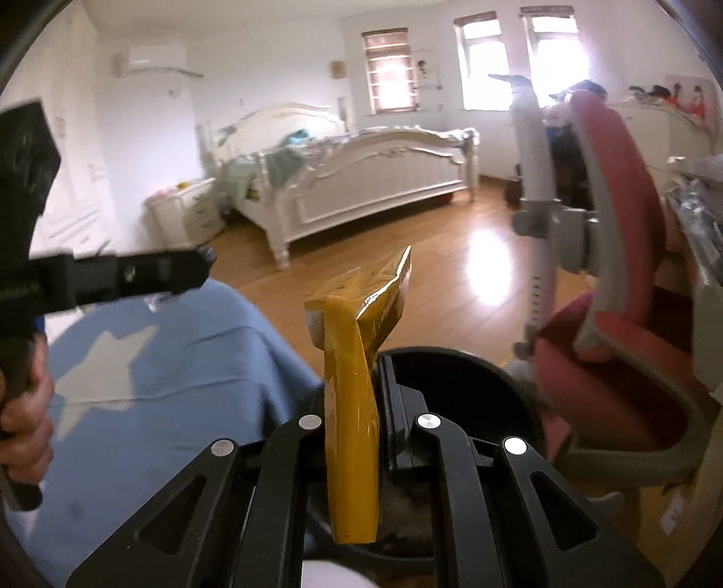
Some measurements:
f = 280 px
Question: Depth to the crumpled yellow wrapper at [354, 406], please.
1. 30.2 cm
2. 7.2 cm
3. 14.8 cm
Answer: 2

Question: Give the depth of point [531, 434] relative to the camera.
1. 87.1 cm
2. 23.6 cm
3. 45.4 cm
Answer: 2

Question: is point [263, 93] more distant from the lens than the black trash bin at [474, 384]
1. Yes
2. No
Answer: 1

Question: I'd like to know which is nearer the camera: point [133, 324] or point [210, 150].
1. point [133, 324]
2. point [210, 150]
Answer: 1

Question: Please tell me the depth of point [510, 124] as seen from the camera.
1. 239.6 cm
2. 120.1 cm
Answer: 1

